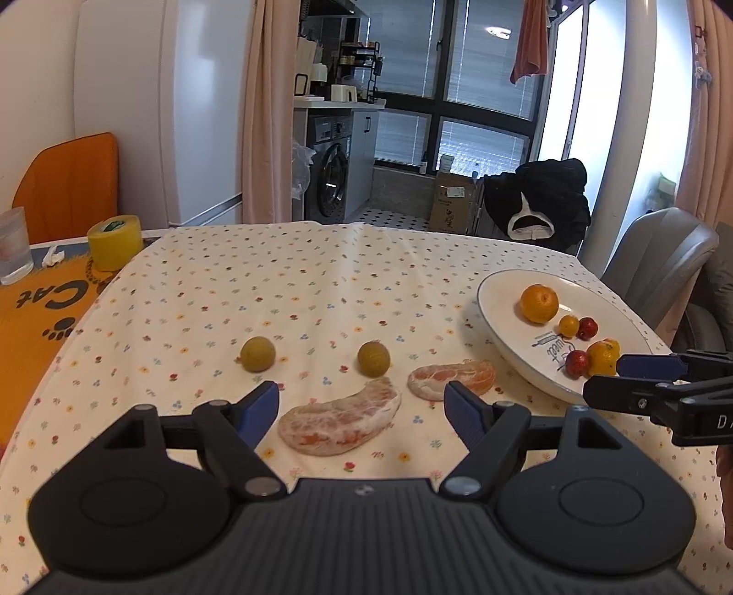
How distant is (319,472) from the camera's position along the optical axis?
0.19 m

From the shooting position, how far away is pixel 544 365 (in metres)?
0.28

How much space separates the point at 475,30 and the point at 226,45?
221.5 cm

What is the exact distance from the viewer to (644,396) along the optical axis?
0.12 m

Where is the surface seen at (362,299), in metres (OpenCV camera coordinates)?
(-0.001, -0.007, 0.351)

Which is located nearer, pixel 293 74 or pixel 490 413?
pixel 490 413

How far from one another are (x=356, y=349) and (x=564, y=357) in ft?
0.67

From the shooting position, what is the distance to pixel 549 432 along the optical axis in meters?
0.08

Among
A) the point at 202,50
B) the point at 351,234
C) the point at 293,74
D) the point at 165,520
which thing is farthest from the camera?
the point at 293,74

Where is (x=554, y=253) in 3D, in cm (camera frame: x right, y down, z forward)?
(34.2, -9.3, 53.7)

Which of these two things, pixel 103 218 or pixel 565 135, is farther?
pixel 565 135

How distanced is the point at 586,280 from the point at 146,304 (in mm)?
594

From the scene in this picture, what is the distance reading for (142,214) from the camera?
82.3cm

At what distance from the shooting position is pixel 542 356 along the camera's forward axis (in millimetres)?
292

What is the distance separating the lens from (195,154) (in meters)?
0.81

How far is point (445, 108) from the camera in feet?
7.65

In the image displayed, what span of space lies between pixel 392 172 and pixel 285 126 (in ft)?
5.48

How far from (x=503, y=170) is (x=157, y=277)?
109.44 inches

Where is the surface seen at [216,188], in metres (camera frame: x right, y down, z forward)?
(-0.461, -0.370, 0.958)

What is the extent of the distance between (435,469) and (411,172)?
8.952ft

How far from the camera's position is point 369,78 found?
228.4 centimetres

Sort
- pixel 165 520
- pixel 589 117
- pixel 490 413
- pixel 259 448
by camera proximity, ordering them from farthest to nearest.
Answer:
pixel 589 117 → pixel 259 448 → pixel 490 413 → pixel 165 520

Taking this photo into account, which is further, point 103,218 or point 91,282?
point 103,218
